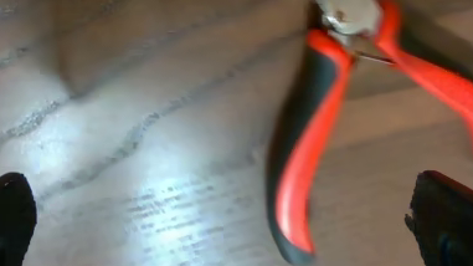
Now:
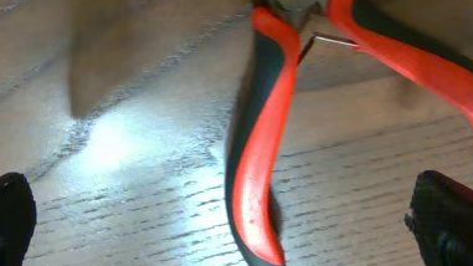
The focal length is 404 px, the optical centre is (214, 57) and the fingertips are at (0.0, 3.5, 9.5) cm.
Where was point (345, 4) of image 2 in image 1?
[393, 30]
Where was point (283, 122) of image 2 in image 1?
[330, 130]
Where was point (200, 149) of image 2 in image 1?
[243, 152]
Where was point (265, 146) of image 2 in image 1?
[311, 150]
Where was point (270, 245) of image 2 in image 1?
[305, 236]
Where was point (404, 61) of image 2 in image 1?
[431, 78]
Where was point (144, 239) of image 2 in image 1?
[182, 233]
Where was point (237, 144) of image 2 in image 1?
[280, 148]
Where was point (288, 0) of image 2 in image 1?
[344, 25]
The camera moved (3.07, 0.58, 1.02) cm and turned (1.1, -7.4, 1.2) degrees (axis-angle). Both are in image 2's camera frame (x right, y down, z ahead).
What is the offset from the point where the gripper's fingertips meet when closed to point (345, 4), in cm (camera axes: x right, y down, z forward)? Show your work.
Match in image 1: (393, 30)
Lens distortion: small
Corrected for the turn = (393, 30) rotated by (-1.1, 7.4, -1.2) degrees = (459, 32)
Disparity in x = 459 - 345 = 114 px
Pixels from centre = 459 - 214 = 245 px
Depth = (focal length · move right - pixels from centre · move ahead) / disparity = (404 · 3.07 - 245 · 1.02) / 114 = (1240.28 - 249.9) / 114 = 990.38 / 114 = 8.7 cm
Right of the camera = (x - centre x) · depth / focal length = (345 - 214) · 8.7 / 404 = 2.8 cm
Down from the camera = (y - centre y) · depth / focal length = (4 - 57) · 8.7 / 404 = -1.1 cm
From the fingertips = (right, down, depth) - fingertips = (2.8, -1.1, 8.7) - (0.0, 3.5, 9.5) = (2.8, -4.6, -0.8) cm
Between the fingers? no
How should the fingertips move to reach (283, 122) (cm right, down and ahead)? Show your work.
Match in image 1: (330, 130)
Lens distortion: small
Corrected for the turn = (330, 130) rotated by (-1.1, 7.4, -1.2) degrees = (391, 139)
Disparity in x = 391 - 283 = 108 px
Pixels from centre = 391 - 214 = 177 px
Depth = (focal length · move right - pixels from centre · move ahead) / disparity = (404 · 3.07 - 177 · 1.02) / 108 = (1240.28 - 180.54) / 108 = 1059.74 / 108 = 9.8 cm
Right of the camera = (x - centre x) · depth / focal length = (283 - 214) · 9.8 / 404 = 1.7 cm
Down from the camera = (y - centre y) · depth / focal length = (122 - 57) · 9.8 / 404 = 1.6 cm
From the fingertips = (right, down, depth) - fingertips = (1.7, 1.6, 9.8) - (0.0, 3.5, 9.5) = (1.7, -1.9, 0.3) cm
Between the fingers? maybe
